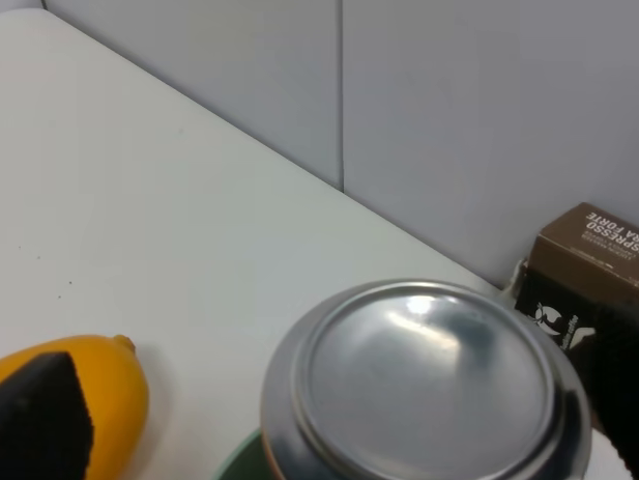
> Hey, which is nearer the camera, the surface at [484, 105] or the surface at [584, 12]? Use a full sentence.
Checking the surface at [484, 105] against the surface at [584, 12], the one with less depth is the surface at [584, 12].
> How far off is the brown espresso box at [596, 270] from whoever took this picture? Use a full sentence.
From where the picture was taken, the brown espresso box at [596, 270] is about 18.5 cm away.
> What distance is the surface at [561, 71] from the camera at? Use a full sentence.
The surface at [561, 71] lies at roughly 19.3 cm from the camera.
